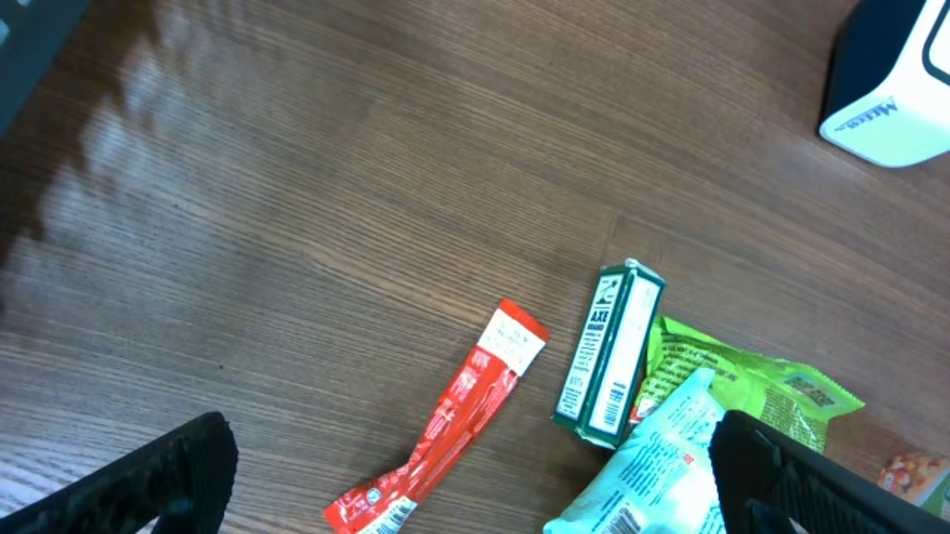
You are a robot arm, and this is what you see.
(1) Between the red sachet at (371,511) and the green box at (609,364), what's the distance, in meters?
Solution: 0.141 meters
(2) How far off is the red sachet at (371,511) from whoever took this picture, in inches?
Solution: 9.3 inches
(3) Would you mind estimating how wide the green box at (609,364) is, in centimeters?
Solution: 3.6 centimeters
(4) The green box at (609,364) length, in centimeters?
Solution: 9.7 centimeters
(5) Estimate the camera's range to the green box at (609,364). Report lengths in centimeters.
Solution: 25.2 centimeters
